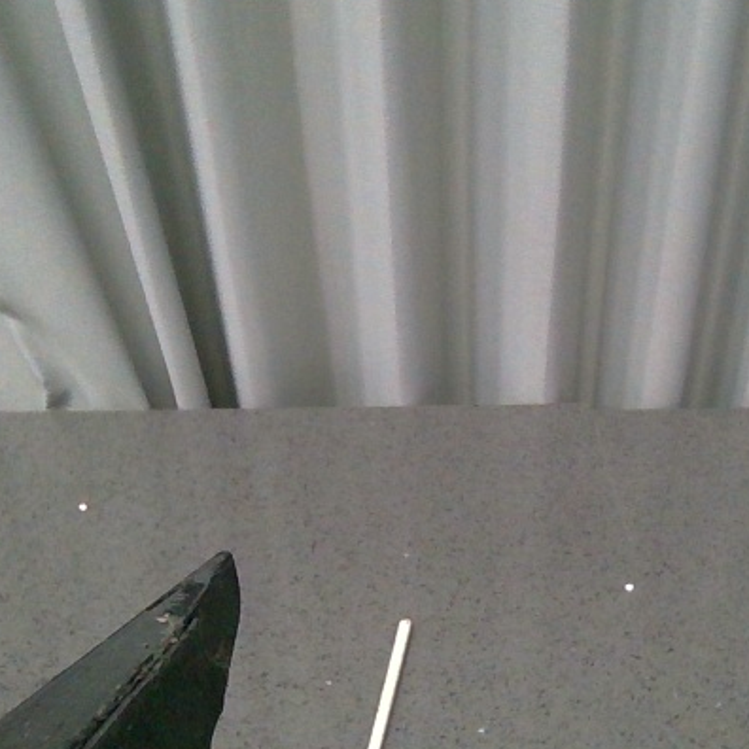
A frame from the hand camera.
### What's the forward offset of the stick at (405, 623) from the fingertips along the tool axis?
260 mm

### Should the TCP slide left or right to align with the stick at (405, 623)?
Left

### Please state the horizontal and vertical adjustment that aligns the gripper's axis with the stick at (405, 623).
Left by 50 mm / down by 281 mm

